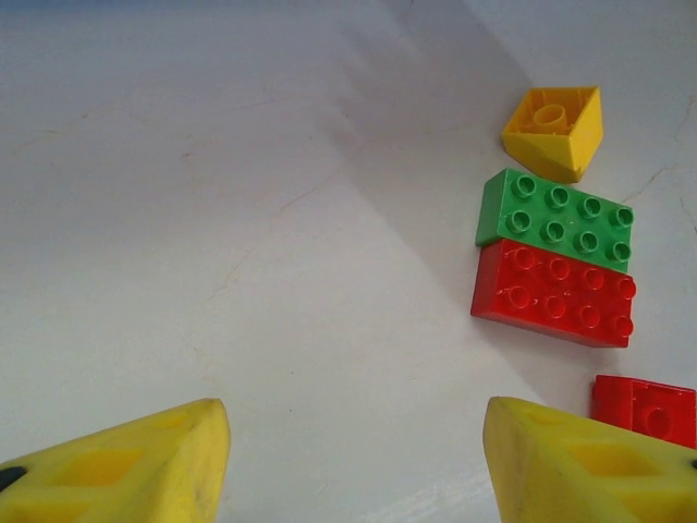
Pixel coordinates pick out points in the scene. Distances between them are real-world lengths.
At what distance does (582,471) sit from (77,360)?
16.3 cm

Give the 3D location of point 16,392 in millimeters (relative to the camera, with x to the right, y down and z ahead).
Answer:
(-117, 46, 149)

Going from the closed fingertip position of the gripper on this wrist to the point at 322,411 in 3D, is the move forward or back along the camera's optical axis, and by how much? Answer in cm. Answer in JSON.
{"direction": "forward", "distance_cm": 7.4}

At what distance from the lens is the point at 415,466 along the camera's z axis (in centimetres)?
17.0

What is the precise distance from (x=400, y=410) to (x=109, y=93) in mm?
177

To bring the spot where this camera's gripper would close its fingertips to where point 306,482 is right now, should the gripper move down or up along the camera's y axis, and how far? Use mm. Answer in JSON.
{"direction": "down", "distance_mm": 49}

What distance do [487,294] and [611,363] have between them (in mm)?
75

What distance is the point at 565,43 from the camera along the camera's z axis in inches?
8.92

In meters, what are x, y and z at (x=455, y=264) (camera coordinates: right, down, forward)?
(0.047, 0.001, 0.190)

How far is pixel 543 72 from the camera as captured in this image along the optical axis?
0.722 feet

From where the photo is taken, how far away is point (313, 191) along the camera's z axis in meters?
0.184

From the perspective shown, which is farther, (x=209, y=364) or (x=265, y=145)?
(x=265, y=145)

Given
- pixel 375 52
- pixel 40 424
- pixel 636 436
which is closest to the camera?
pixel 636 436

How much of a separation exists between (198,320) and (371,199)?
3.45 inches

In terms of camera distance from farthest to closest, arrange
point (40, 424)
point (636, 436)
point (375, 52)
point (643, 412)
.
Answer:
point (375, 52) → point (643, 412) → point (40, 424) → point (636, 436)

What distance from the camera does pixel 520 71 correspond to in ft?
0.712

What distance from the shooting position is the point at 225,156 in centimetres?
18.0

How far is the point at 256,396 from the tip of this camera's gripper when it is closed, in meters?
0.082

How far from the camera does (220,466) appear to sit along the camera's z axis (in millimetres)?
91

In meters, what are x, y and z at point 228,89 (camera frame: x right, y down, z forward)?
(-0.053, -0.074, 0.186)

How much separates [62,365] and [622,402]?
0.715ft

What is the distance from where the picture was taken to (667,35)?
9.52 inches

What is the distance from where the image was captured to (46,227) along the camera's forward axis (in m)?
0.161

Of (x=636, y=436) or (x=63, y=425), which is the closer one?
(x=636, y=436)

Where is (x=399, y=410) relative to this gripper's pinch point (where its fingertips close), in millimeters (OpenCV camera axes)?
(19, 26, 80)

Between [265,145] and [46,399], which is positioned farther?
[265,145]
